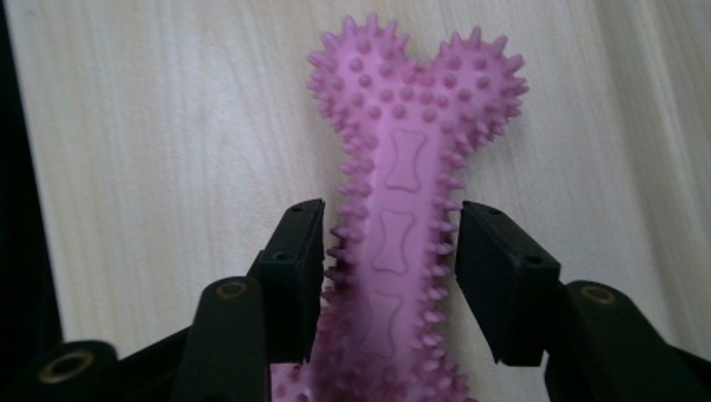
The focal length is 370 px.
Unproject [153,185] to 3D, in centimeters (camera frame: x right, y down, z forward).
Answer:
(-6.9, -0.5, 12.4)

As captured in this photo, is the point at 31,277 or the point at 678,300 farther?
the point at 31,277

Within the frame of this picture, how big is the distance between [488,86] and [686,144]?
0.084 meters

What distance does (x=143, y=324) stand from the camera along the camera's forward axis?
0.122 meters

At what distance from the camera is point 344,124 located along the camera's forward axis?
85mm

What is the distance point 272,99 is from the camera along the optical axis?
122 millimetres

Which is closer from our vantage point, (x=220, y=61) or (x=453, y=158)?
(x=453, y=158)

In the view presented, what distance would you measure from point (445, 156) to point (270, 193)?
0.062 metres

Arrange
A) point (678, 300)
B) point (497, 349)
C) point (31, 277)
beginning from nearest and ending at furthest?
point (497, 349) < point (678, 300) < point (31, 277)

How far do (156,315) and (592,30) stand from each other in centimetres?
17.2

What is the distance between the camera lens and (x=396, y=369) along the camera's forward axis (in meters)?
0.076

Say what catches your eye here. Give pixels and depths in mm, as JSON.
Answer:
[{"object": "pink spiky bone-shaped toy", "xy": [403, 158], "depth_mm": 79}]

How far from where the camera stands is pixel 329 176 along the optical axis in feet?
0.396

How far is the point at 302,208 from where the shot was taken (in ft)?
0.297

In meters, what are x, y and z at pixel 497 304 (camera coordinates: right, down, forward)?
(0.029, 0.021, 0.074)

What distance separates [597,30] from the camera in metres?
0.117

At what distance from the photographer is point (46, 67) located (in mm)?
127

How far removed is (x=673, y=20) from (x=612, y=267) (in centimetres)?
8.1
